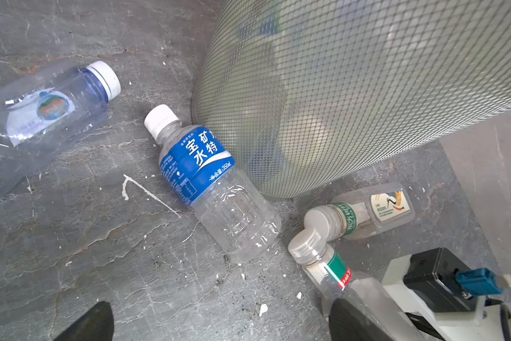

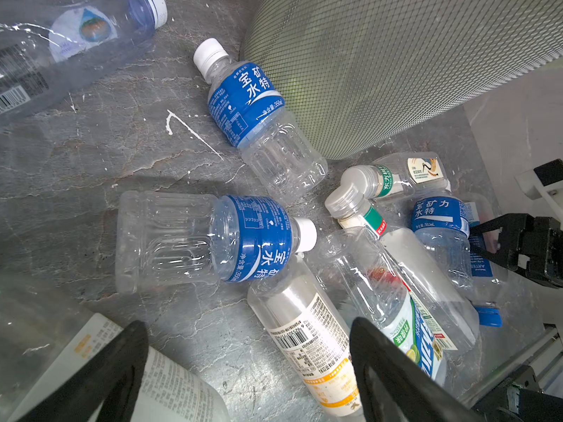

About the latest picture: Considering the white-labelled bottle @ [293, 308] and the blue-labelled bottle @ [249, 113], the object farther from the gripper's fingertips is the blue-labelled bottle.
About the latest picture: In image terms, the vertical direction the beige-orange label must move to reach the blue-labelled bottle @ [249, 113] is up.
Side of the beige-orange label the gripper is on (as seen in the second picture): left
